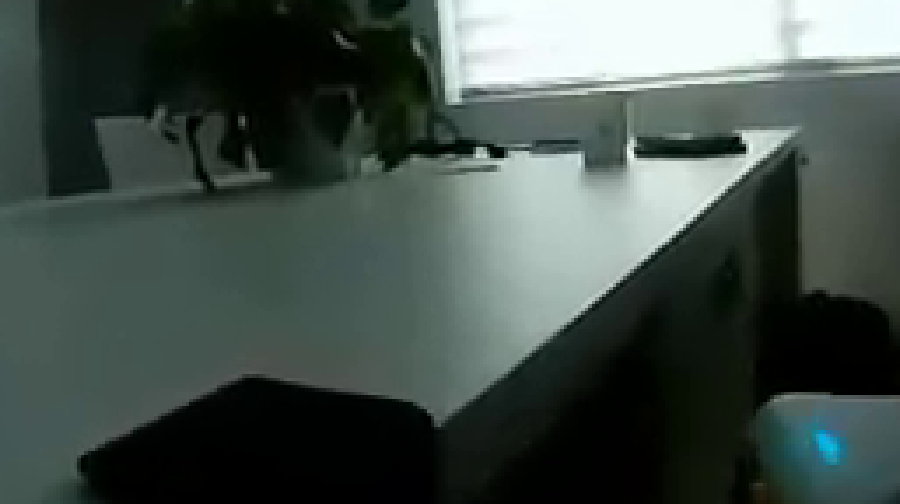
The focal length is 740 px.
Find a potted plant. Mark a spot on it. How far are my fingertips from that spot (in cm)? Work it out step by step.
Where the fingertips would meet: pixel (393, 467), depth ~ 12.4 cm
Potted plant: pixel (309, 82), depth ~ 95.5 cm
Forward = object depth - fingertip depth = 95.5 - 12.4 = 83.1 cm
Right of the fingertips ~ -12.6 cm
Down from the fingertips ~ -18.1 cm
Distance = sqrt(forward**2 + right**2 + down**2) = sqrt(83.1**2 + (-12.6)**2 + (-18.1)**2) = 86.0 cm
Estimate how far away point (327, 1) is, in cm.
101.8
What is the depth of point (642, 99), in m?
2.24
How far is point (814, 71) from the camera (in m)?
1.94
